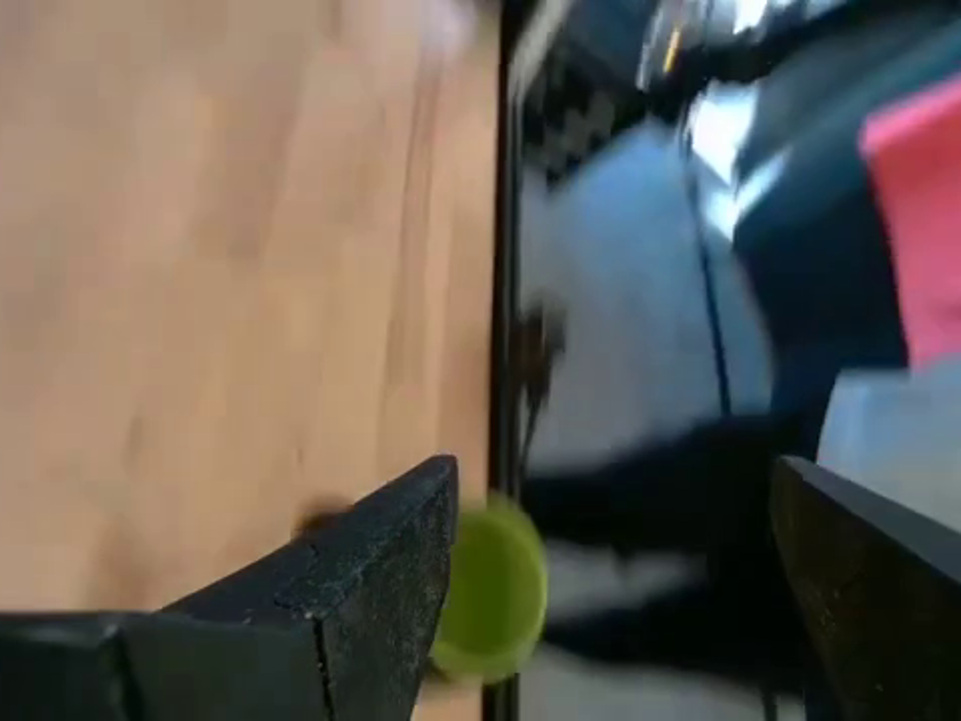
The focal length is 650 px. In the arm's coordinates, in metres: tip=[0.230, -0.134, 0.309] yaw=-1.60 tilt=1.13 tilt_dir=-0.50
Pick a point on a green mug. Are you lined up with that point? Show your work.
Green mug: pixel (495, 601)
Spot straight below the gripper: (102, 679)
Error right in the image ≈ 0.167 m
Error up in the image ≈ 0.051 m
Image right, in the arm's axes = (cos(yaw), sin(yaw)) = (cos(-1.60), sin(-1.60)) = (-0.029, -1.000)
Image up, in the arm's axes = (-sin(yaw), cos(yaw)) = (1.000, -0.029)
Move = error right · image right + error up · image up = 0.167 · (-0.029, -1.000) + 0.051 · (1.000, -0.029) = (0.046, -0.168) m
Goal = tip + move = (0.230, -0.134) + (0.046, -0.168) = (0.276, -0.302) m
Length of the move = √(0.046² + (-0.168)²) = 0.174 m
Lined up (within 0.02 m)? 0.174 ≥ 0.02, so no
